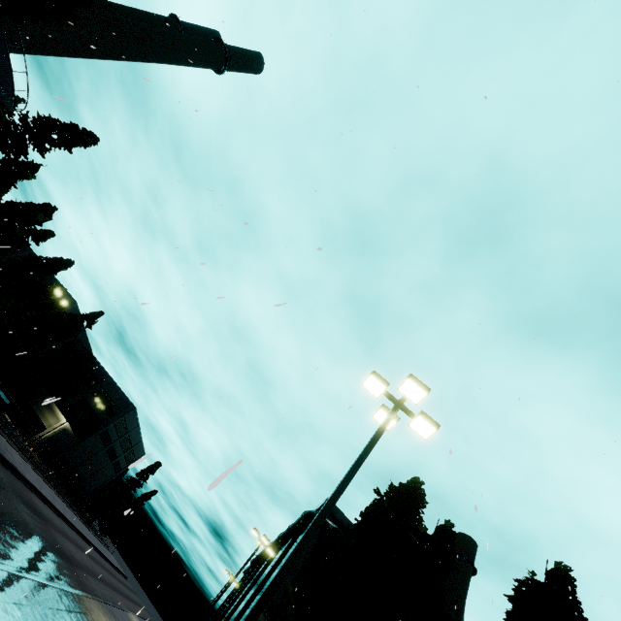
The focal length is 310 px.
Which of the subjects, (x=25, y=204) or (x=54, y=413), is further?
(x=54, y=413)

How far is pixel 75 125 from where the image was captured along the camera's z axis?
2841 cm

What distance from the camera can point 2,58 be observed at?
84.7 ft

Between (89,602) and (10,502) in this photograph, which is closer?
(10,502)

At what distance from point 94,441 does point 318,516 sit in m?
68.4

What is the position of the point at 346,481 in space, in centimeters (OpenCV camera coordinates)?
(86, 407, 738)

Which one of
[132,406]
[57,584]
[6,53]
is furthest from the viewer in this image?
[132,406]

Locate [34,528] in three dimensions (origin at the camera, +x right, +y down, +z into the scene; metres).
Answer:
(-17.64, 13.92, 19.84)

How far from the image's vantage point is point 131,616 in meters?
34.6

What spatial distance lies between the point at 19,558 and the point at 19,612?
6.06m

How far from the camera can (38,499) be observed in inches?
1101

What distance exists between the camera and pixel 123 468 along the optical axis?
73.9 metres

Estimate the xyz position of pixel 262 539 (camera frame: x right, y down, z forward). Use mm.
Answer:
(-3739, 17789, 24172)

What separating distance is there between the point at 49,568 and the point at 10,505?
13.8 feet

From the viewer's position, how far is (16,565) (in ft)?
42.2

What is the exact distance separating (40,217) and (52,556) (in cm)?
4605

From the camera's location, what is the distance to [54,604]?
43.2 feet

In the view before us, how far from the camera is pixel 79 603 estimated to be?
1706 cm

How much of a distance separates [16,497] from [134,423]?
4860 cm

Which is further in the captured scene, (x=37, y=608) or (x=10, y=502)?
(x=10, y=502)

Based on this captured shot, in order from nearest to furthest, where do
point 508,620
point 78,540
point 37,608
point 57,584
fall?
point 37,608 → point 508,620 → point 57,584 → point 78,540

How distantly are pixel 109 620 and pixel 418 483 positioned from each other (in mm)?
23657

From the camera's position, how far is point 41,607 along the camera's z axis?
11.5 m
